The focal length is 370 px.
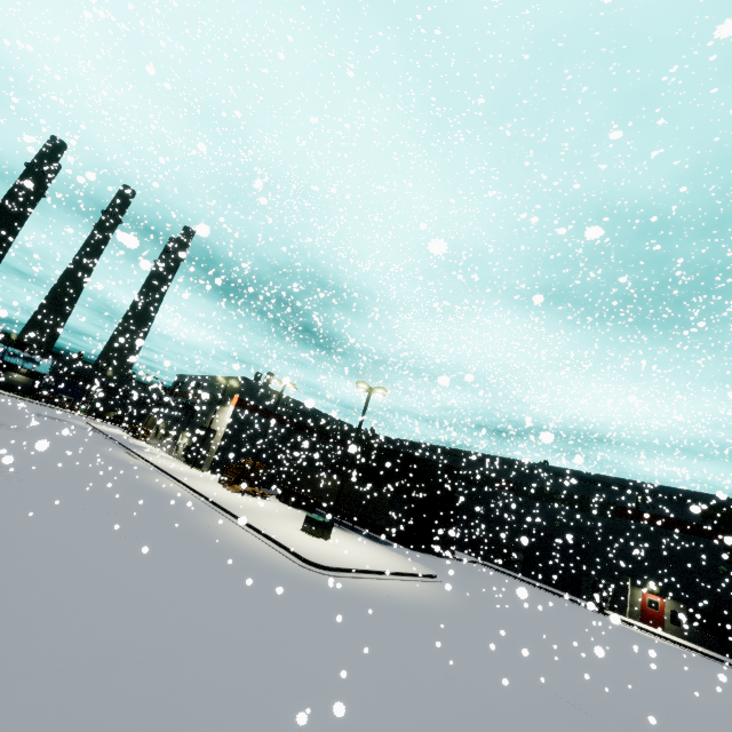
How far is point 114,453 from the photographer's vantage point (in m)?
33.4

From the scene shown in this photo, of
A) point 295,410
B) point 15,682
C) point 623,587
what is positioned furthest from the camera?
point 295,410

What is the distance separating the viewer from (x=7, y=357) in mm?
74500

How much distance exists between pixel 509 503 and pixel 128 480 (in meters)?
34.8

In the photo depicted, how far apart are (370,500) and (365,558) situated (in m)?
11.3

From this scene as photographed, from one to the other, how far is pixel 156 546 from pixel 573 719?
535 inches

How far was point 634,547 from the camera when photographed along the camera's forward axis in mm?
30859

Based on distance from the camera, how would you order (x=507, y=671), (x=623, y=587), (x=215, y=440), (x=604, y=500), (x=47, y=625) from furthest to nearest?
(x=215, y=440) → (x=604, y=500) → (x=623, y=587) → (x=507, y=671) → (x=47, y=625)

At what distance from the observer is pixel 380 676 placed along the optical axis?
8789 millimetres

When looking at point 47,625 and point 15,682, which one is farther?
point 47,625

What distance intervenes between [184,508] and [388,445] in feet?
116

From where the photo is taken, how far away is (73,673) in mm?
5887

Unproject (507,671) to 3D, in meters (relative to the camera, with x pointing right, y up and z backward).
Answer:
(4.43, -9.59, -11.48)

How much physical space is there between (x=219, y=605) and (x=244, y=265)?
9.90 metres

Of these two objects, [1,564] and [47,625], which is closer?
[47,625]

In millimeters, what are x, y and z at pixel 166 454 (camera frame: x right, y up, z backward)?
(-24437, -10853, -44812)

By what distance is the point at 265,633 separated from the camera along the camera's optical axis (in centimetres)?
913

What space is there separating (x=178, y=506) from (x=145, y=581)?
11390 mm

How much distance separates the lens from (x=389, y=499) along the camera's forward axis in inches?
1195

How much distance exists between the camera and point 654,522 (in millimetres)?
30672

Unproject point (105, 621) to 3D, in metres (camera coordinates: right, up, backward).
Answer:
(-5.35, -5.26, -7.53)

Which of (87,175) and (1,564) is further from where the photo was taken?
(1,564)

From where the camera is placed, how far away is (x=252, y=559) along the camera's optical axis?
48.3 ft
